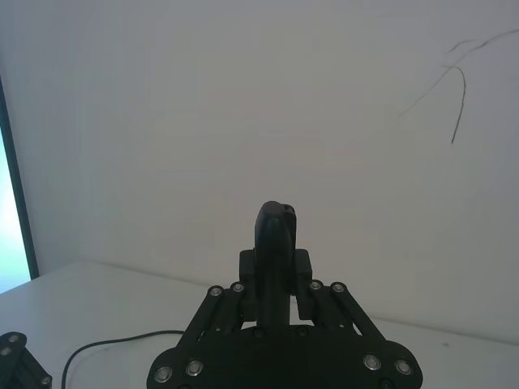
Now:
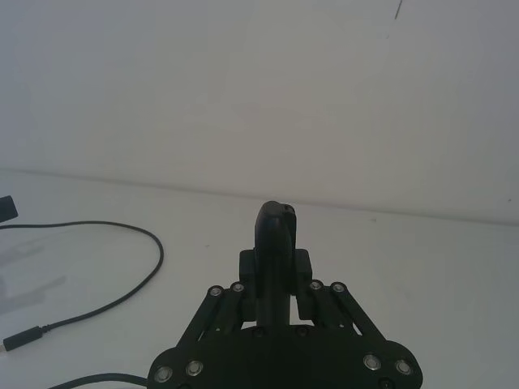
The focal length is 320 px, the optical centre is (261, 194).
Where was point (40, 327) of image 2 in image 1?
out of view
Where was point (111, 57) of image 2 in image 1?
[185, 177]
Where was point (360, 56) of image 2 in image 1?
[415, 177]
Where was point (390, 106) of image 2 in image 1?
[451, 224]
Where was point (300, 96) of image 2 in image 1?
[356, 213]
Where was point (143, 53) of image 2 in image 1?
[212, 174]
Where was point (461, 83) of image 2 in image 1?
out of view
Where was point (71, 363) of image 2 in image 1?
out of view
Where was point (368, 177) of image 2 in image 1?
[433, 293]
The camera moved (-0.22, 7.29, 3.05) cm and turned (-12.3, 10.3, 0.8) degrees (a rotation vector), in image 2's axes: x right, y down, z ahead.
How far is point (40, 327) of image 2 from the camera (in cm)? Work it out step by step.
Match in image 1: out of view, so can't triangulate
Depth ≈ 30.4 cm
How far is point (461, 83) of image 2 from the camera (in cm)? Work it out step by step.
Match in image 1: out of view, so can't triangulate
Depth ≈ 47.3 cm
